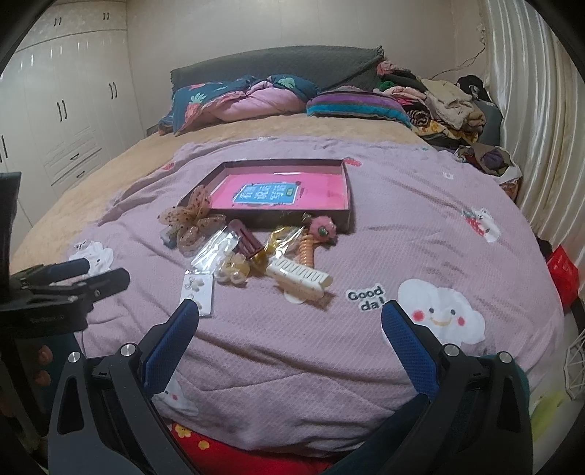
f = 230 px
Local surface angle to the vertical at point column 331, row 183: 87 deg
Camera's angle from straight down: 49 deg
